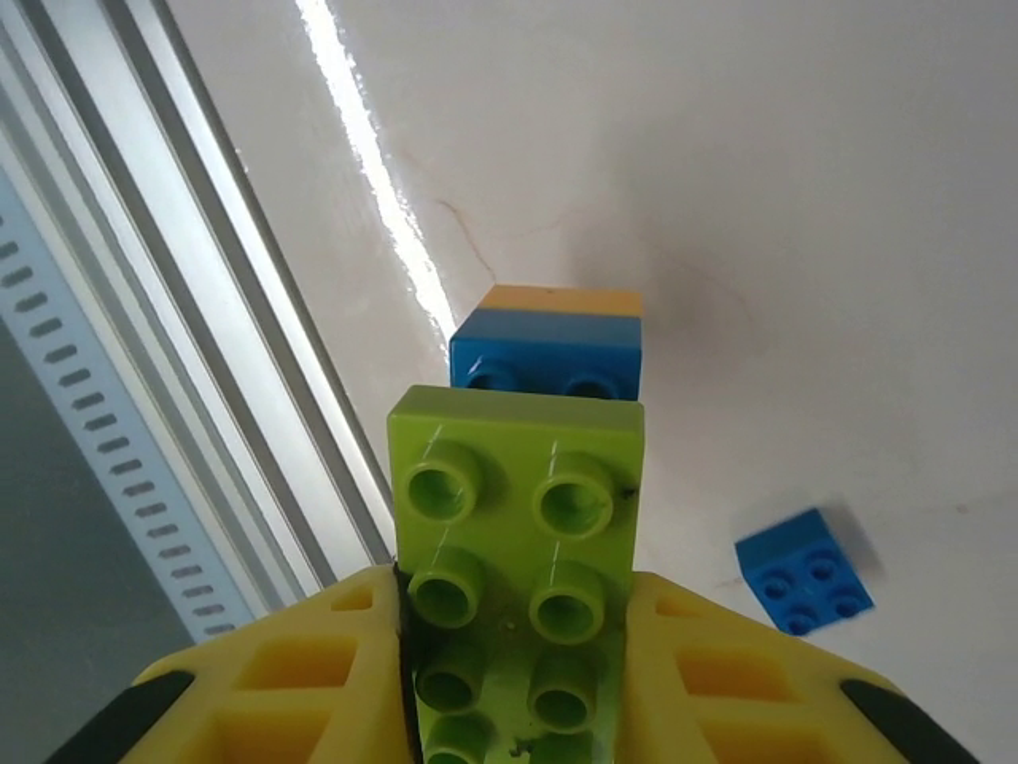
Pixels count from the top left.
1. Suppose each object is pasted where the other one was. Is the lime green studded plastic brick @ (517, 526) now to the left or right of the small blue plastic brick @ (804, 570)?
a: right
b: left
a
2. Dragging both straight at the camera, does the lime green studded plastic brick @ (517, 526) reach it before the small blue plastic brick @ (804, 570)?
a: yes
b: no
a
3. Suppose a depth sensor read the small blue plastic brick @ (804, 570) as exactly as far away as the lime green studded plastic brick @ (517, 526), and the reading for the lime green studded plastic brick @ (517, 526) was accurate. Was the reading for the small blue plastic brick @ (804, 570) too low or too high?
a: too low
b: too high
a
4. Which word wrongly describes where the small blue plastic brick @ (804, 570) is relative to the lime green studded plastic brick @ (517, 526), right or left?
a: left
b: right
a
